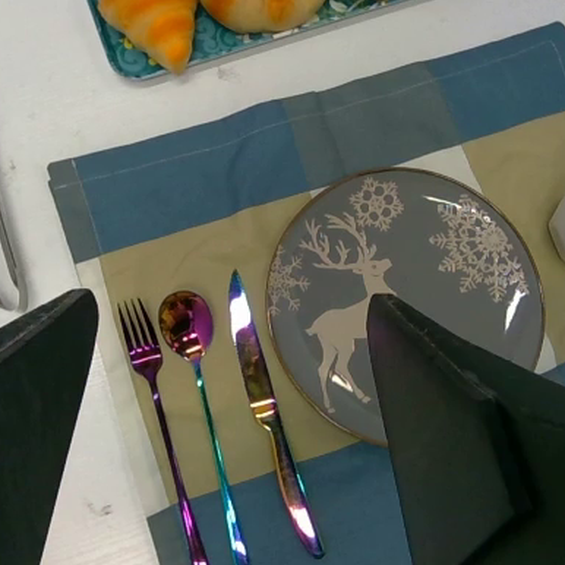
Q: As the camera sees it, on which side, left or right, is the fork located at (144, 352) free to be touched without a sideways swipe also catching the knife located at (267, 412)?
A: left
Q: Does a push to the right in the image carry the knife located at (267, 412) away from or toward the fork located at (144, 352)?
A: away from
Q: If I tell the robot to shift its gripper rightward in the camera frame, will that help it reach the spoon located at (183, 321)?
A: no
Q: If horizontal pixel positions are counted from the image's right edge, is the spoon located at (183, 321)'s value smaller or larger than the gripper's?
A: larger
